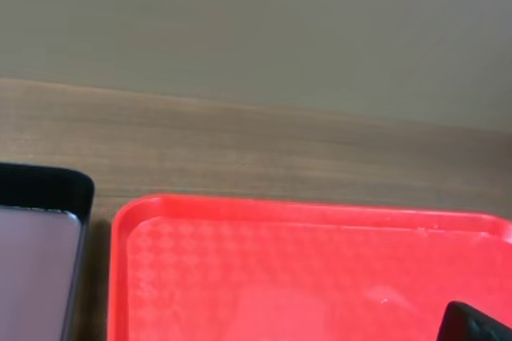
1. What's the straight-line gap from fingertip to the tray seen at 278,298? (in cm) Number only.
25.1
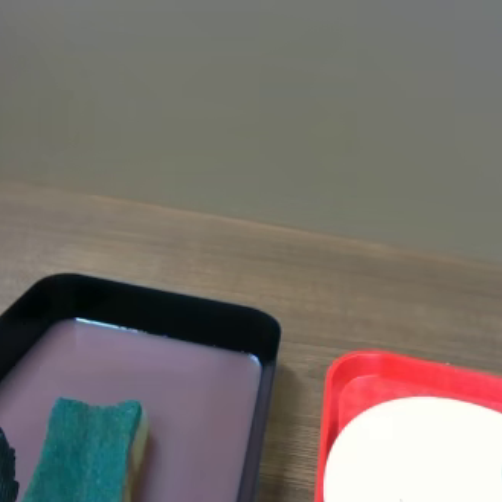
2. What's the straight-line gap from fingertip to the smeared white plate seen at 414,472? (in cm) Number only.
25.0
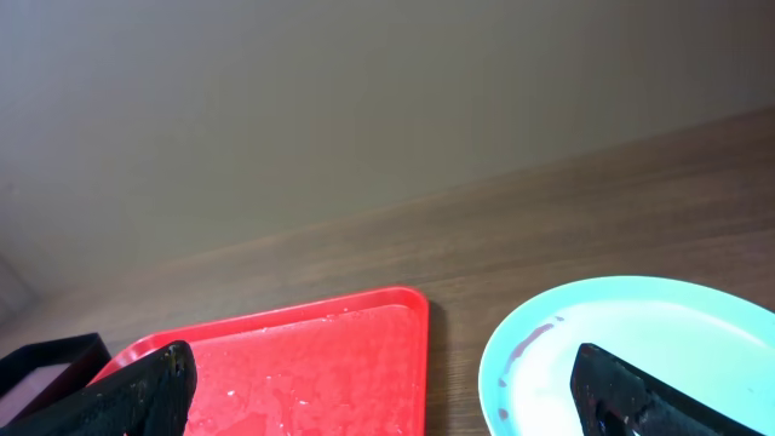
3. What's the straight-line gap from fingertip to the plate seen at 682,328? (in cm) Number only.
27.4
